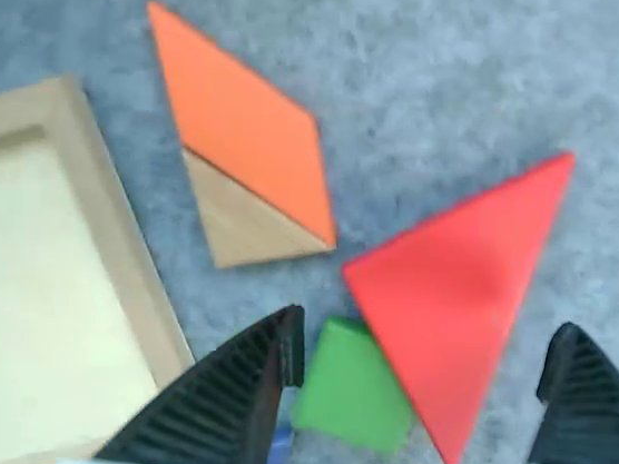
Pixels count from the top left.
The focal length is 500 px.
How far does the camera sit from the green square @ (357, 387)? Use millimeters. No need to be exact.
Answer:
145
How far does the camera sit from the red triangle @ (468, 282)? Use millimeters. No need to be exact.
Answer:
127
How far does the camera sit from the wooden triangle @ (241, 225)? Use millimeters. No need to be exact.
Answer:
139
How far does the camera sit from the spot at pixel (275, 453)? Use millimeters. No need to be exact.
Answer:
171
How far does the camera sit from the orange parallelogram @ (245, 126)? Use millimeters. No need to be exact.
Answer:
131
